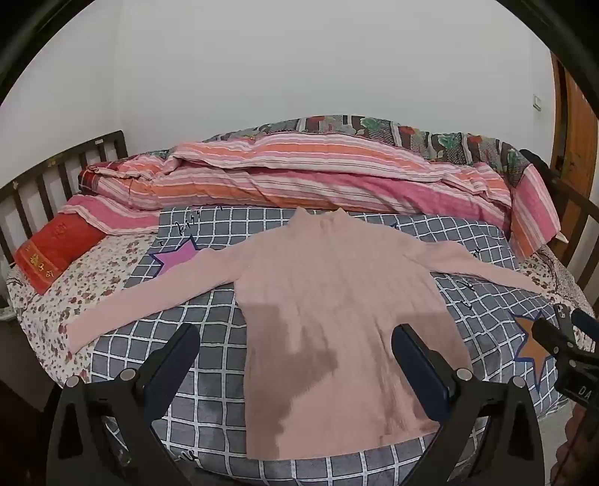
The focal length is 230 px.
Kindly provide the distance between pixel (350,339) and pixel (463,237). Answer in m.
Answer:
0.451 meters
Which one is more in the foreground, pixel (479,195) or pixel (158,165)?
Answer:
pixel (479,195)
the depth at pixel (230,441) (m)?
Answer:
0.210 meters
Could you work out the distance between pixel (331,171) and pixel (479,195) (m)?
Answer:
0.469 meters
